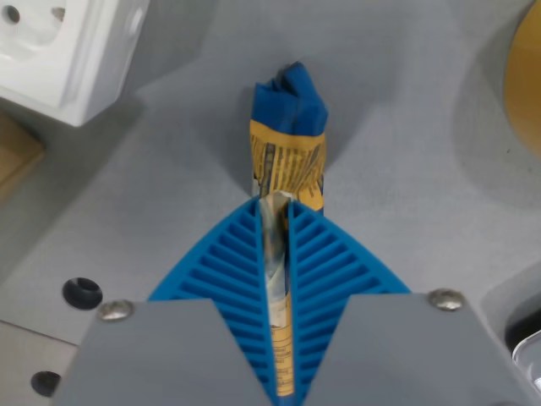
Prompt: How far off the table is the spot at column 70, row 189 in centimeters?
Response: 0.0 centimeters

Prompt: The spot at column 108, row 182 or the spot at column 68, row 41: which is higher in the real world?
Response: The spot at column 68, row 41

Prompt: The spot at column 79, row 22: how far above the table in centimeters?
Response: 4.6 centimeters

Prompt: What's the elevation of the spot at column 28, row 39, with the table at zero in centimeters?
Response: 3.8 centimeters

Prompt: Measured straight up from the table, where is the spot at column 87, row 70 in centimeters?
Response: 4.0 centimeters

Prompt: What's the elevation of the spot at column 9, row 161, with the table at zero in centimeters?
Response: 2.1 centimeters

